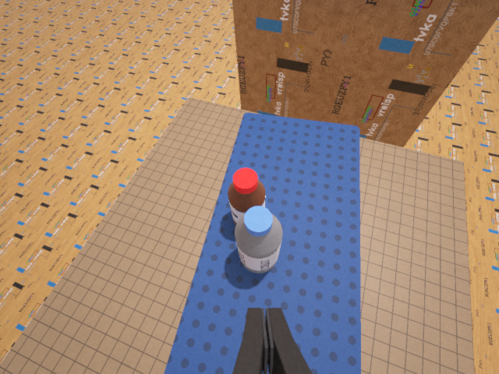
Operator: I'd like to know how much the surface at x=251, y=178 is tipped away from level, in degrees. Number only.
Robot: 0
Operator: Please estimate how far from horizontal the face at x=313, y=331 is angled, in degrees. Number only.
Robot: 0
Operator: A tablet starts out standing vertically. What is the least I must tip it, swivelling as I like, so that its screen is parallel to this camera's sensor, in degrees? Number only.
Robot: 59
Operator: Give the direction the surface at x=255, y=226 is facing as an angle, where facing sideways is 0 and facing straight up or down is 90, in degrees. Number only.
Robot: 89
